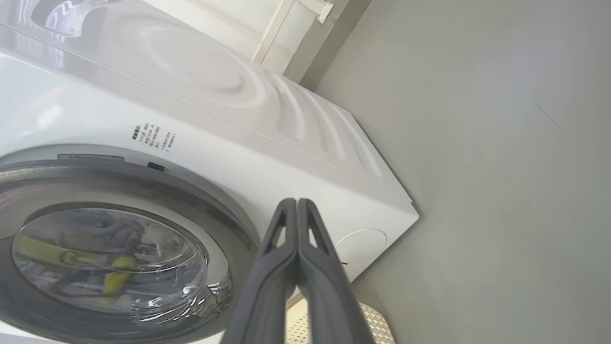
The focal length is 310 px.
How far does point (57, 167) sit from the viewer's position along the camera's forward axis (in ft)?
0.941

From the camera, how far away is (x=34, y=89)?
0.888 feet

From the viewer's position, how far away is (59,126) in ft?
0.965

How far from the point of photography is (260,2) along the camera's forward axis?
39.89 inches

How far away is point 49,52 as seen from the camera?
0.279m

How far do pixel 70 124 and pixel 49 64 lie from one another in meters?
0.061

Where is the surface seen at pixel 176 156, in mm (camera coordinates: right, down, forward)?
(-150, -18, 346)

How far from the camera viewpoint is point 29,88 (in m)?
0.269

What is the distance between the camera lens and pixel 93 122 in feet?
0.987

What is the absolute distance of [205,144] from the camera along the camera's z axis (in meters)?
0.349

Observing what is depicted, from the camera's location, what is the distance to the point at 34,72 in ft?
0.863

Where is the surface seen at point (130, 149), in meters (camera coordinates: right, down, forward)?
(-0.194, -0.025, 0.325)

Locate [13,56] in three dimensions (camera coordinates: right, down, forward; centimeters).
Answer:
(-27.0, -10.7, 25.2)

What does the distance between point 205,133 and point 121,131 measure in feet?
0.289
